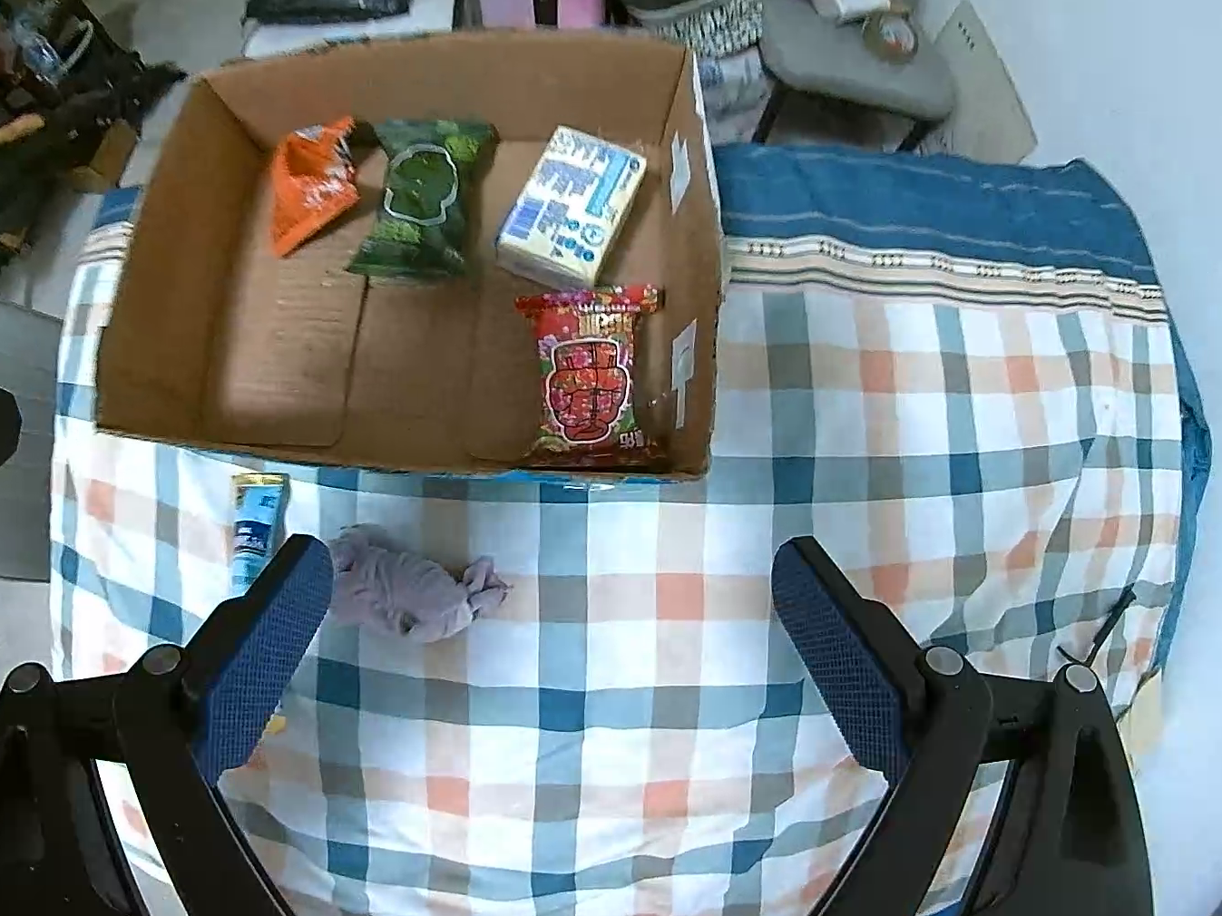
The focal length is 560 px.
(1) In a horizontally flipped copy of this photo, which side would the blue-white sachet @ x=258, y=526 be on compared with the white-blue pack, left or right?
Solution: Right.
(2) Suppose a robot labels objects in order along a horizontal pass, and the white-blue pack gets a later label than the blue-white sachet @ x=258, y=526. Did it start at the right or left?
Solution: Left.
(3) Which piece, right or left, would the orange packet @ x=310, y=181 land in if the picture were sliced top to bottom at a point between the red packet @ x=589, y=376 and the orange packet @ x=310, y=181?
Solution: Left.
